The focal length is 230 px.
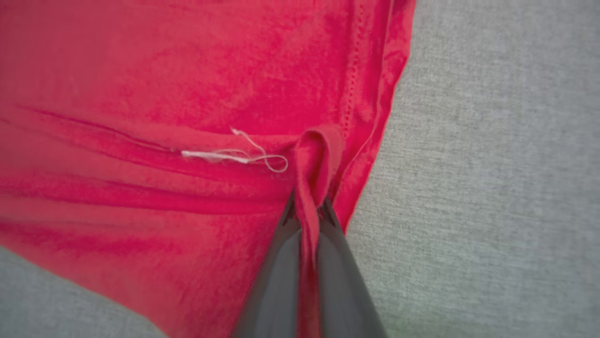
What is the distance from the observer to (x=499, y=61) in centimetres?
10.4

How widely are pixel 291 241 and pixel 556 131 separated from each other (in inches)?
4.92

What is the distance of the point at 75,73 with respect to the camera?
0.369 ft

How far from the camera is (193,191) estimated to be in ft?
0.324

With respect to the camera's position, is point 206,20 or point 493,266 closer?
point 493,266

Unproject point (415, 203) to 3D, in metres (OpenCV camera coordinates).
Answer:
(0.048, 0.015, 0.095)

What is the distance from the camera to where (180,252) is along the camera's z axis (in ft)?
0.318

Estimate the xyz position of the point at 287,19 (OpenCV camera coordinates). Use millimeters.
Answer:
(-6, -71, 110)

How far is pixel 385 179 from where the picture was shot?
9.8 centimetres

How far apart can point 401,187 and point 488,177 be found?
1.45 inches

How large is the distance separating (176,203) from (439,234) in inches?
4.38

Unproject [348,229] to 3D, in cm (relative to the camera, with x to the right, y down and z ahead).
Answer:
(2.0, 2.6, 9.6)

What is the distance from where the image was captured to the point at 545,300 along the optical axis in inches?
3.38

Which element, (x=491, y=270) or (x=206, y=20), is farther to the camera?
(x=206, y=20)

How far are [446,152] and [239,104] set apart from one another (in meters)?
0.093

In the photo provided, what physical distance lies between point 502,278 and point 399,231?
4.4 centimetres

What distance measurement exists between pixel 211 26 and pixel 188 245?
0.104 m

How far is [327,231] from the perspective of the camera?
0.076 metres

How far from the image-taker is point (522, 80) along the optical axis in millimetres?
102

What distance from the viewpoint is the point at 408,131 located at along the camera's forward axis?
0.328 ft
